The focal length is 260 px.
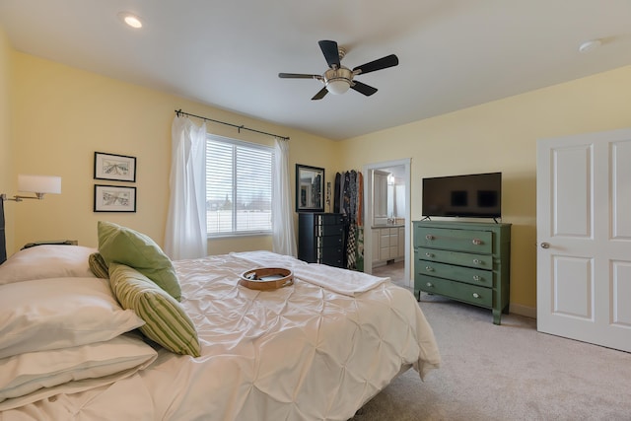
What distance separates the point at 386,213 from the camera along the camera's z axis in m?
6.68

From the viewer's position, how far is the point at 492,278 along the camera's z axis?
294 cm

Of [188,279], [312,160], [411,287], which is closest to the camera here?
[188,279]

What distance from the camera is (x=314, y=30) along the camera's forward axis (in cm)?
206

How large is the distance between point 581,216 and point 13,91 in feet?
17.6

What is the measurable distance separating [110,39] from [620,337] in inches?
199

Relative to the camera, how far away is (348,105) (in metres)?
3.52

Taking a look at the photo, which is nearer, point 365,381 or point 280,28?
point 365,381

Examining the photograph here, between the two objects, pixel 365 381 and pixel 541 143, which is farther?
pixel 541 143

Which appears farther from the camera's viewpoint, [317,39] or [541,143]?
[541,143]

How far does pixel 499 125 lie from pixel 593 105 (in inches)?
32.1

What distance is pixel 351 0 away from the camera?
177 cm

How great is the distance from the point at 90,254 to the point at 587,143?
412cm

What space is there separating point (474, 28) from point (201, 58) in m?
2.34

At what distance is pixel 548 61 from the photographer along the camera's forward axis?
248 centimetres

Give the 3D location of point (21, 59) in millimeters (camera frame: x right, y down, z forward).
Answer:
(-2704, -1386, 2416)

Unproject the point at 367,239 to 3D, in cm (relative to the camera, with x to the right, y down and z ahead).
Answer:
(97, 54, 494)

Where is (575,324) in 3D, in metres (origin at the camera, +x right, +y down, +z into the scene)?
(2.47, 1.09, 2.50)

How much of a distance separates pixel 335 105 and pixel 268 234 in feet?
7.21

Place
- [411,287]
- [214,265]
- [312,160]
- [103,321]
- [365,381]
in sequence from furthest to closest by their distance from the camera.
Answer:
[312,160] → [411,287] → [214,265] → [365,381] → [103,321]

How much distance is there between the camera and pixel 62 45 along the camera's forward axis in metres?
2.30

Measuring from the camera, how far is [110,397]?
2.40 ft

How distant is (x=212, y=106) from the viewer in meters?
3.61
